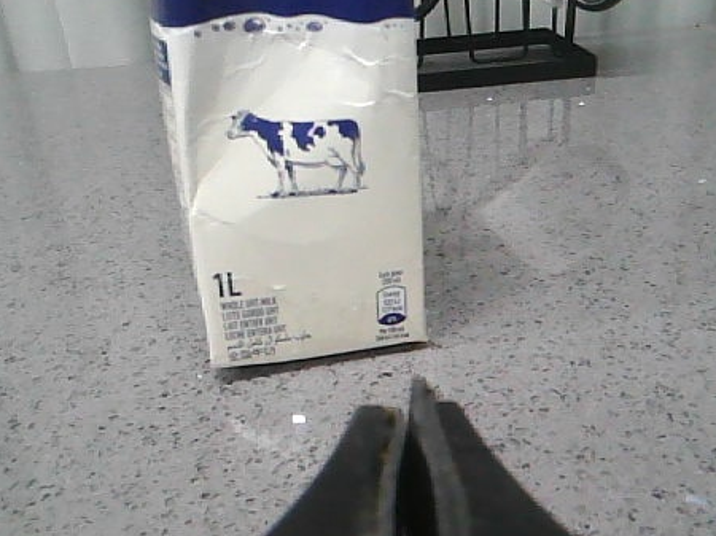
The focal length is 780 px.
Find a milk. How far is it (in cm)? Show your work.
Location: (285, 27)
Endpoints: (170, 147), (415, 139)
Span in pixels = √((415 - 170)² + (147 - 139)²) = 245 px
True span ≈ 7.3 cm
Depth = focal length · true span / span in pixels = 780 · 7.3 / 245 = 23.2 cm
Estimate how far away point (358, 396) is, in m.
0.251
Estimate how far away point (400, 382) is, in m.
0.257
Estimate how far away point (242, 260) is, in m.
0.244
